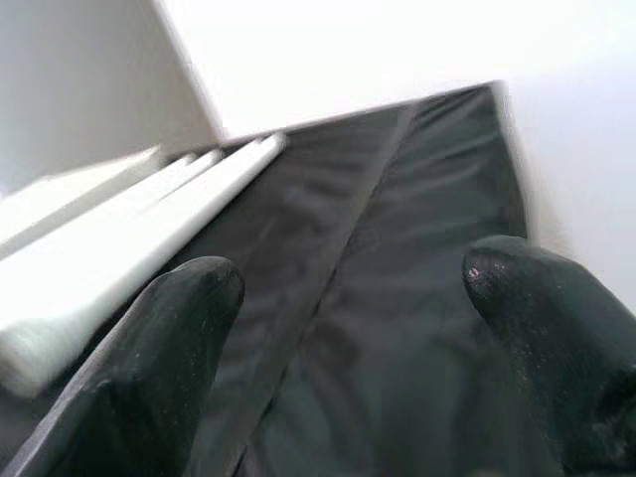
Q1. distance from camera to pixel (360, 451)?
A1. Roughly 152 millimetres.

Q2. Tell me how far it is between pixel (529, 351) and pixel (337, 411).
A2. Roughly 112 millimetres.

Q3. Pixel (298, 430) nearer to the lens than pixel (132, 325)? Return a boolean.
A3. False

Q4. In this picture, how far from the camera is pixel (354, 256)?
A4. Roughly 268 millimetres.

